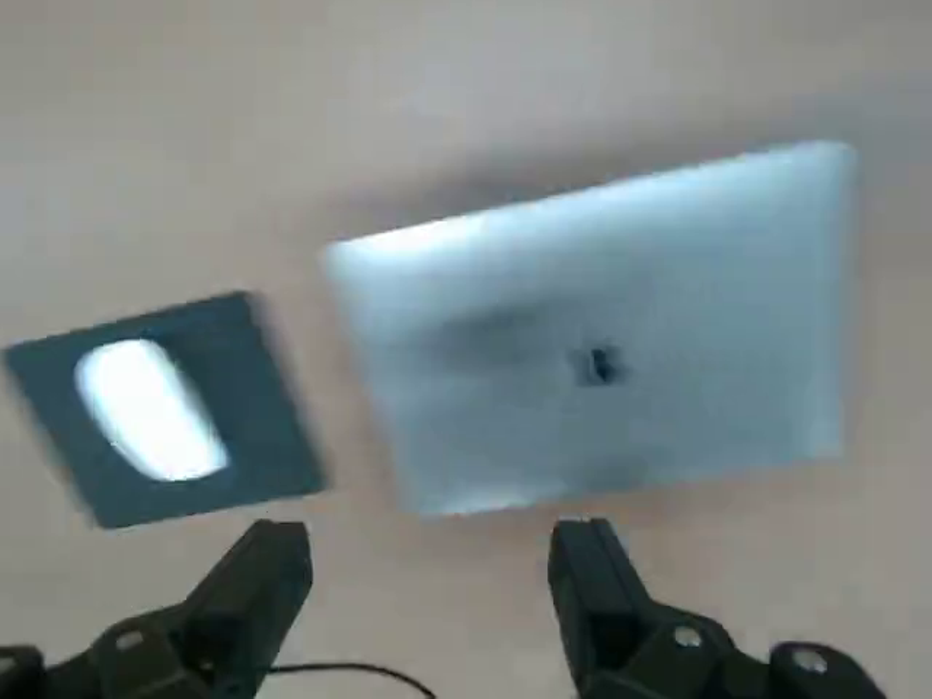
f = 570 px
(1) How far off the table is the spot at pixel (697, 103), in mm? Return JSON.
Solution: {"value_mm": 0}
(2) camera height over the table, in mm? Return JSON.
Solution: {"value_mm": 355}
